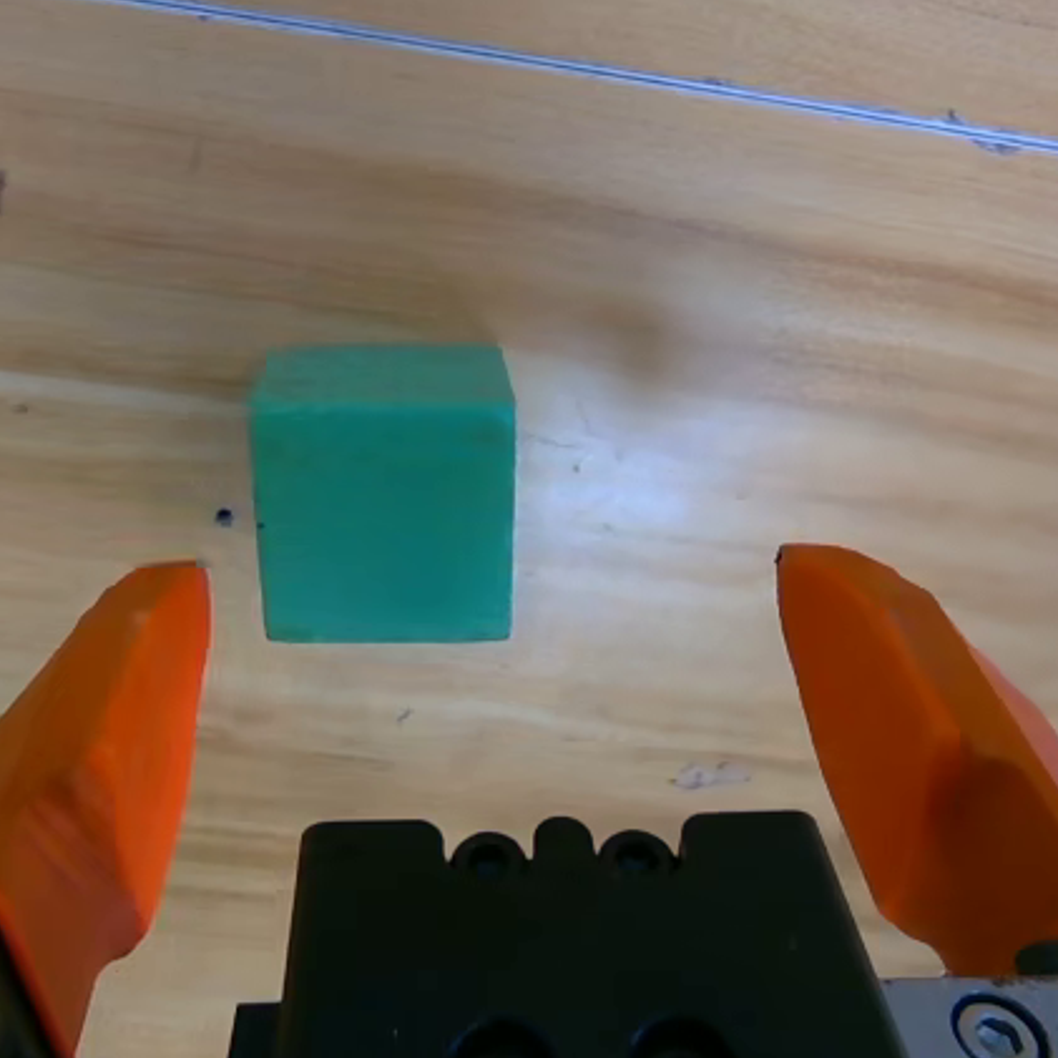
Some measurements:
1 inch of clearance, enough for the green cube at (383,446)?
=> no
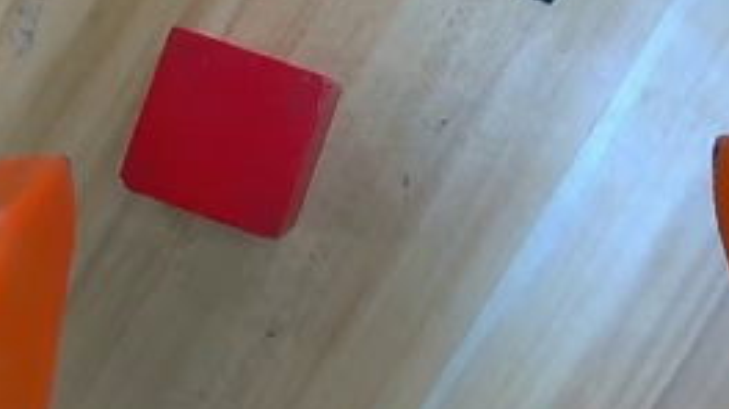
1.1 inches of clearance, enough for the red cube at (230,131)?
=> no
